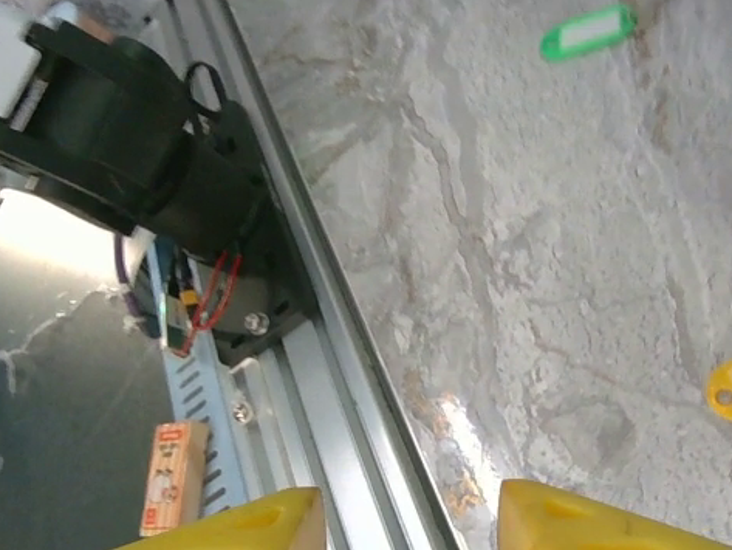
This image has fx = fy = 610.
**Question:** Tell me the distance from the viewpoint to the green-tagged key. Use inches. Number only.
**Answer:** 12.0

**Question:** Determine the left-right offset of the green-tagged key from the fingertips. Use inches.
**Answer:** right by 3.9

